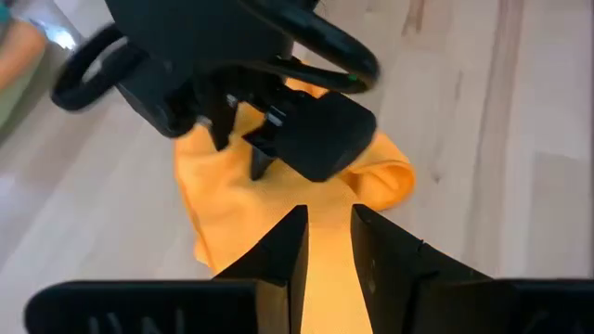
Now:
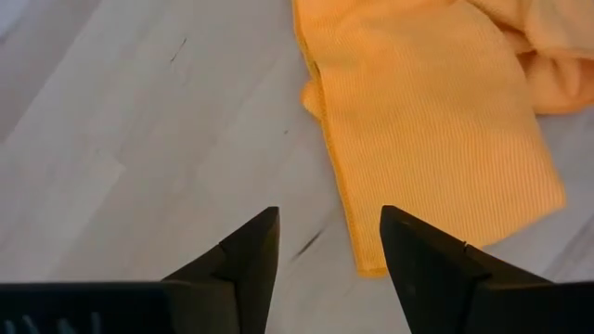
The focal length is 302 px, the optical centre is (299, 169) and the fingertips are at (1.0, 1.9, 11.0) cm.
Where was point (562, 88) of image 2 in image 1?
[387, 188]
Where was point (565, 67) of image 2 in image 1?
[382, 174]
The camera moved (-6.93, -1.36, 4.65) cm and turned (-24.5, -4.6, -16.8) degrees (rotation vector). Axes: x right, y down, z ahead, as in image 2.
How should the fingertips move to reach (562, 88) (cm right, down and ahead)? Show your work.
Match in image 1: (387, 188)
Lens distortion: small
With the camera's turn undone = (387, 188) rotated by (24.5, 4.6, 16.8) degrees = (429, 86)
Shift in x = 429 - 562 = -133 px
Pixels from centre = 429 - 299 = 130 px
Depth = (focal length * move right - pixels from centre * move ahead) / shift = (302 * (-6.93) - 130 * 4.65) / (-133) = (-2092.86 - 604.5) / (-133) = -2697.36 / (-133) = 20.3 cm
Right of the camera ≈ 18.0 cm
Down from the camera ≈ -5.5 cm
From the fingertips = (right, down, depth) - fingertips = (18.0, -5.5, 20.3) - (1.0, 1.9, 11.0) = (17.0, -7.4, 9.3) cm
Between the fingers? no
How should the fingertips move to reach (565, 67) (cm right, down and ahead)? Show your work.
Match in image 1: (382, 174)
Lens distortion: small
With the camera's turn undone = (382, 174) rotated by (24.5, 4.6, 16.8) degrees = (430, 69)
Shift in x = 430 - 565 = -135 px
Pixels from centre = 430 - 299 = 131 px
Depth = (focal length * move right - pixels from centre * move ahead) / shift = (302 * (-6.93) - 131 * 4.65) / (-135) = (-2092.86 - 609.15) / (-135) = -2702.01 / (-135) = 20.0 cm
Right of the camera ≈ 17.9 cm
Down from the camera ≈ -6.9 cm
From the fingertips = (right, down, depth) - fingertips = (17.9, -6.9, 20.0) - (1.0, 1.9, 11.0) = (16.9, -8.8, 9.0) cm
Between the fingers? no
